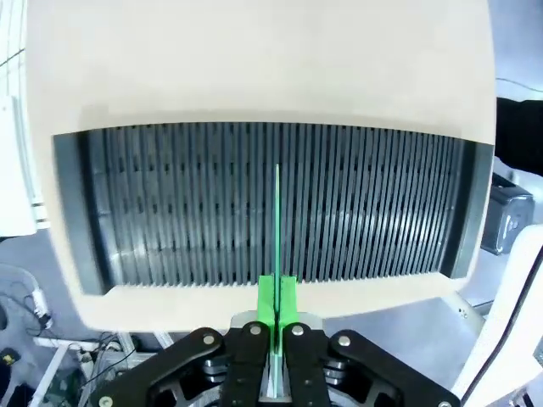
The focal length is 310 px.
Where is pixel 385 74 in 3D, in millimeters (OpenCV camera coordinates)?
(121, -150, 299)

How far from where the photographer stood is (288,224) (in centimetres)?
32.0

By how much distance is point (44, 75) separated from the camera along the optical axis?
0.807 feet

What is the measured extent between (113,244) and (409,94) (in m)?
0.371

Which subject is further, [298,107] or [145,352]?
[145,352]

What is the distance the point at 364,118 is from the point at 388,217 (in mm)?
114

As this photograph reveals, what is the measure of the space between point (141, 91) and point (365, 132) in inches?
9.20

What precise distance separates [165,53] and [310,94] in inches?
6.05

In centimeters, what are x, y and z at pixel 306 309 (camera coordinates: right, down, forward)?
(4.1, 13.0, 38.5)

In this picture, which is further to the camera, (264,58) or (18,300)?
(18,300)

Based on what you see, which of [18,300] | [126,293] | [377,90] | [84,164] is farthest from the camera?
[18,300]

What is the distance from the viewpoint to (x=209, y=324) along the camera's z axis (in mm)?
376

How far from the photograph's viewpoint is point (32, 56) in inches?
9.22

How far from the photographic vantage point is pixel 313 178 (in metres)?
0.308

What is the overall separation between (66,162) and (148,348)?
4.830 feet

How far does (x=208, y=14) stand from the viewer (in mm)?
256

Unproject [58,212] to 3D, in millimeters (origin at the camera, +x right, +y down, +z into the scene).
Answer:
(-258, 2, 301)

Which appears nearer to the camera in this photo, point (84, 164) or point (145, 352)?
point (84, 164)

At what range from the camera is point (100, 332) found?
1.399 metres

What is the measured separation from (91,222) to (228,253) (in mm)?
151

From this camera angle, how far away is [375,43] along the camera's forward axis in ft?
0.938

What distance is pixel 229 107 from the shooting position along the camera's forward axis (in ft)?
0.956

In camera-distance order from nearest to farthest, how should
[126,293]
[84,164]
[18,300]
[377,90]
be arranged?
1. [84,164]
2. [377,90]
3. [126,293]
4. [18,300]
